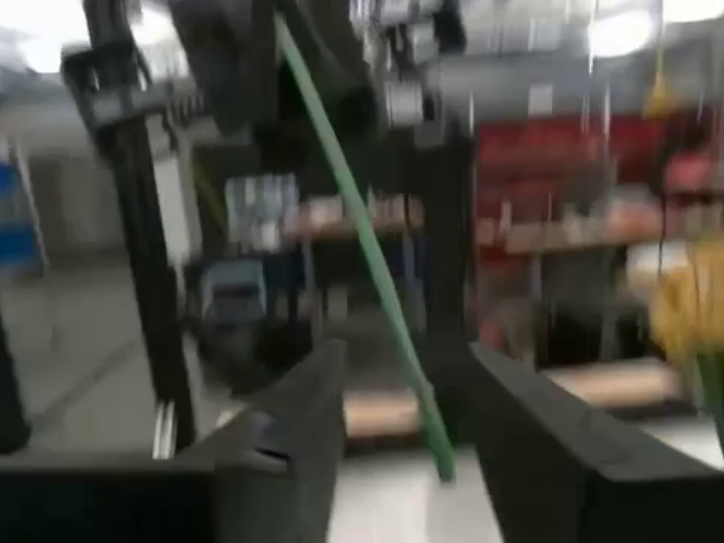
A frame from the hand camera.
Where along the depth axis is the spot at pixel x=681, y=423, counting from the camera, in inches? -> 25.6
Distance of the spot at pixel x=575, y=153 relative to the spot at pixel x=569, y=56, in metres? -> 0.759
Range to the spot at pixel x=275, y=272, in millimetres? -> 2807
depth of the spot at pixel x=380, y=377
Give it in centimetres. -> 294.1
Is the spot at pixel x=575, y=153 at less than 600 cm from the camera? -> yes
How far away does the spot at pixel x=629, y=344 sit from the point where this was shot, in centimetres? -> 212.9
